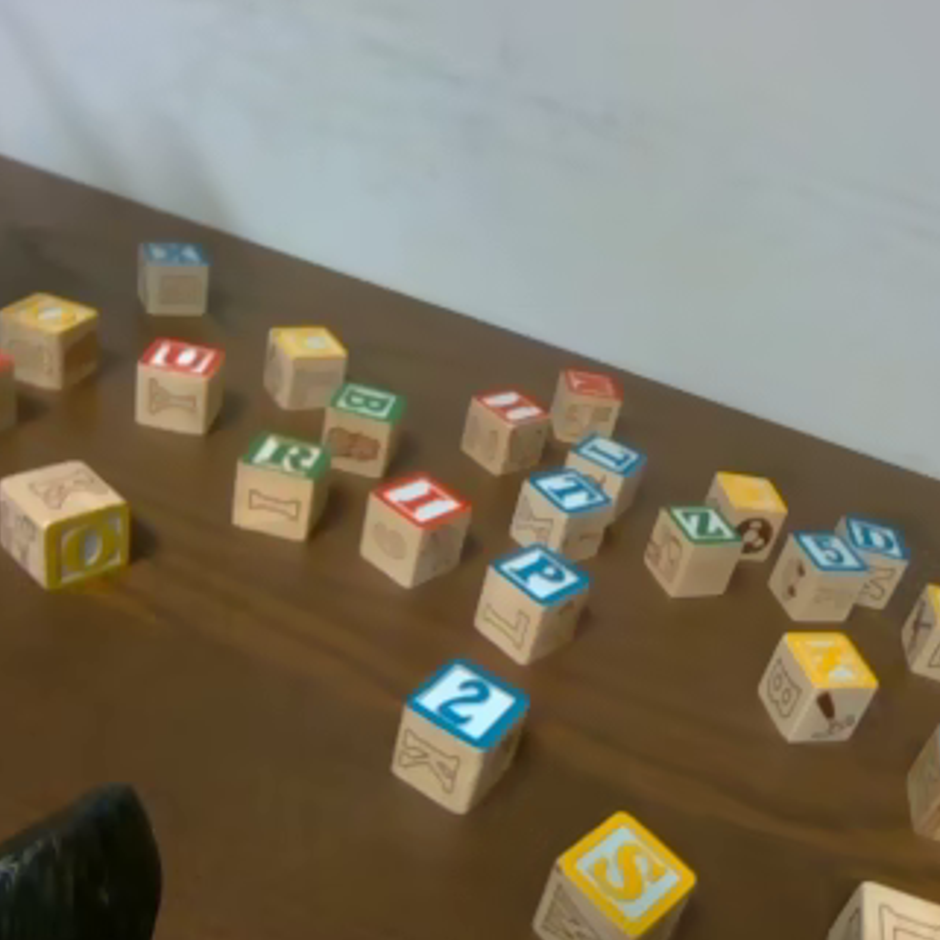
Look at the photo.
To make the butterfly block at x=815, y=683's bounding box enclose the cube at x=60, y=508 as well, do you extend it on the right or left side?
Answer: left
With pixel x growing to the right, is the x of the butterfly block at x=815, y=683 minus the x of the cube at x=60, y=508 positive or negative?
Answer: positive
